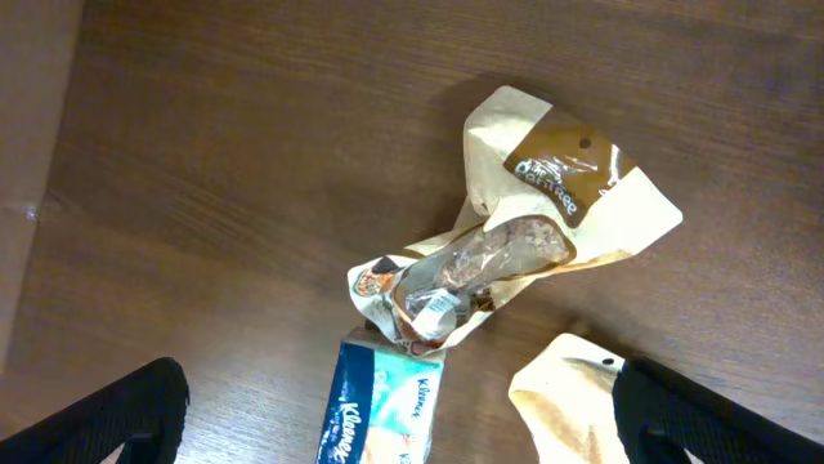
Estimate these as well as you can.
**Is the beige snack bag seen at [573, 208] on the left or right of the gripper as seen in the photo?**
right

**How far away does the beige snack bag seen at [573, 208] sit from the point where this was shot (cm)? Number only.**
29.1

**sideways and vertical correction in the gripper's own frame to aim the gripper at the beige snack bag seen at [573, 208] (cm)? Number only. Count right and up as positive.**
(11.2, -4.0)

